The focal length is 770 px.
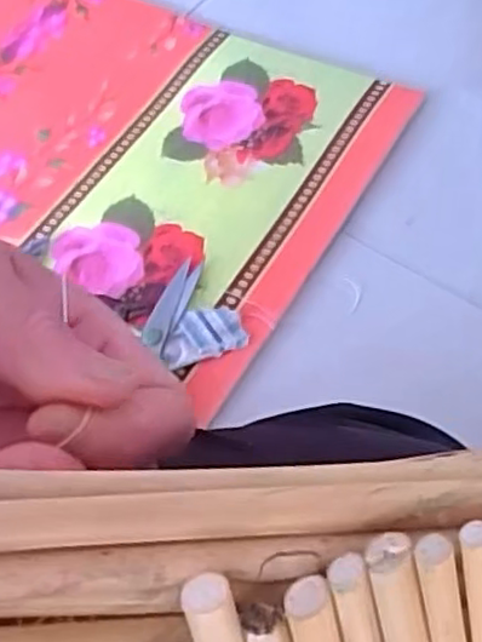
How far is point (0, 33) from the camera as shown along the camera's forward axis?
980mm

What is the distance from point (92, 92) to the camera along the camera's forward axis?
0.943 meters

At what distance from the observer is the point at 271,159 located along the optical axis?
818mm

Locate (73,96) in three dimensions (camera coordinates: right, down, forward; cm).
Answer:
(-19.8, -27.7, 94.7)

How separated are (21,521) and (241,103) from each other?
0.772 metres

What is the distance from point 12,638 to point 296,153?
0.710m

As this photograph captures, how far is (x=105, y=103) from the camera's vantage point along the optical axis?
935mm

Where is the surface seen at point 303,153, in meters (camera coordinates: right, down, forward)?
(0.069, -0.181, 0.802)

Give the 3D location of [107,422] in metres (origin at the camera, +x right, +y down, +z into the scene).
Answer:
(-0.029, 0.022, 0.185)

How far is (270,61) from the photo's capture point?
876mm

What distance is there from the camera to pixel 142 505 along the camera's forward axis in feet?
0.472

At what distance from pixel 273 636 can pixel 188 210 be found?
688 mm

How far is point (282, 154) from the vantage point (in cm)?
81.8

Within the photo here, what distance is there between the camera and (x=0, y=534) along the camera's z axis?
145mm

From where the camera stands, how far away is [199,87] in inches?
34.65
